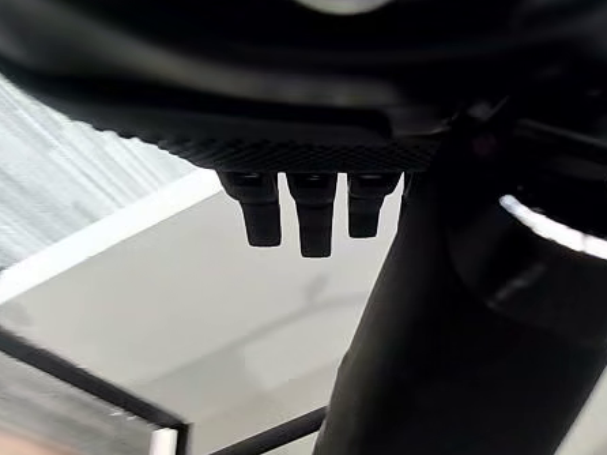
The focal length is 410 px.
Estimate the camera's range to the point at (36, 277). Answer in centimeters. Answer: About 76.6 cm
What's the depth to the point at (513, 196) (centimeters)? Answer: About 6.5 cm
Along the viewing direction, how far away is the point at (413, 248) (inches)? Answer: About 3.1 in
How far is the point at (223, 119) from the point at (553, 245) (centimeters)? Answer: About 5.6 cm
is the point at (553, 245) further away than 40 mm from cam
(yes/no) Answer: Yes
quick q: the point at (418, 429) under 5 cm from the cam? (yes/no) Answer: No
